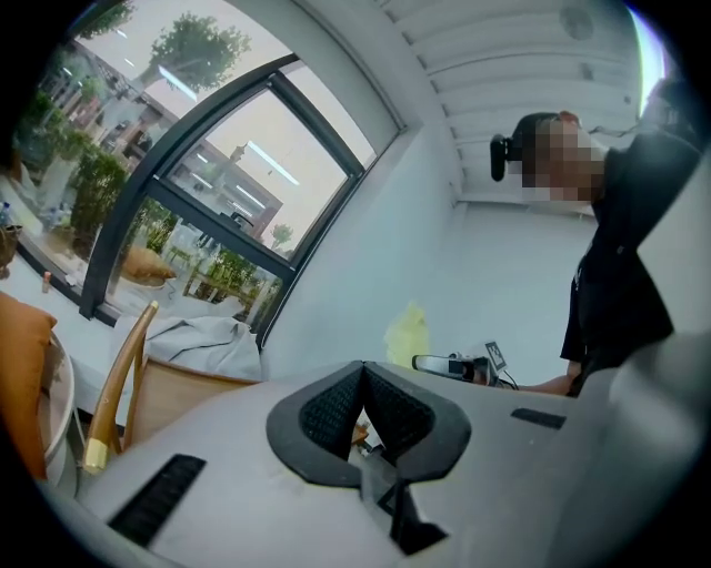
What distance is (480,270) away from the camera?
4.241 ft

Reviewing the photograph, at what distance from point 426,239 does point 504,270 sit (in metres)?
0.745

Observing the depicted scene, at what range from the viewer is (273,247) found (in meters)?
0.852

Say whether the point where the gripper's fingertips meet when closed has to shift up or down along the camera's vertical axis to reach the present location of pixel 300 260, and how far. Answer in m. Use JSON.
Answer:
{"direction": "up", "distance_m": 0.178}

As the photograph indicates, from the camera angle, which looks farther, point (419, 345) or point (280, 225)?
point (280, 225)

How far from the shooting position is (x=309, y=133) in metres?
0.775

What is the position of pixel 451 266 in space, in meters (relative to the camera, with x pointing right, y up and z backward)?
(0.888, 0.143, -1.463)

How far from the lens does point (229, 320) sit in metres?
0.669

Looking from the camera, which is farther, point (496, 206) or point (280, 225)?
point (496, 206)

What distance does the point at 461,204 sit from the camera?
167.6 cm

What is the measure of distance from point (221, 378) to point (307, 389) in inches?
20.63

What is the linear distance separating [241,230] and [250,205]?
0.130 meters

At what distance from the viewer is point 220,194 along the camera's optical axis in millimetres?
603

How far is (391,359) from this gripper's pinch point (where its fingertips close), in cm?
13.4

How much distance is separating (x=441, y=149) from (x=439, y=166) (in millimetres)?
193

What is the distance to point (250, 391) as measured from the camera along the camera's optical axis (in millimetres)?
63

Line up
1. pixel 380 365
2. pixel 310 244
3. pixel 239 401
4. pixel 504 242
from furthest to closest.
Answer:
pixel 504 242 → pixel 310 244 → pixel 380 365 → pixel 239 401

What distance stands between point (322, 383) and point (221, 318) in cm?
88.9

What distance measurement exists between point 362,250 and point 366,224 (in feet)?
0.448

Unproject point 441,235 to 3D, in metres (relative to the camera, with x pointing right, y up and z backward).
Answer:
(0.850, 0.469, -1.565)

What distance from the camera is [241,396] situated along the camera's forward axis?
57 millimetres

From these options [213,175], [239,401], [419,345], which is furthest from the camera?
[213,175]

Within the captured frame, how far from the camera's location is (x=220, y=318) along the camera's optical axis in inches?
26.70

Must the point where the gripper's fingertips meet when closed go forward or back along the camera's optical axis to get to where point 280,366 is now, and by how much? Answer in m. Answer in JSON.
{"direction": "forward", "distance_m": 0.577}

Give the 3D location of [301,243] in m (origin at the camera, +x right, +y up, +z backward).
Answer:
(-0.326, 0.225, -0.942)

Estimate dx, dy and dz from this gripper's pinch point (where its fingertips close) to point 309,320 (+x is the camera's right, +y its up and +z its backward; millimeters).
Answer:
(-230, -124, -640)

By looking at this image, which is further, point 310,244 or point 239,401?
point 310,244
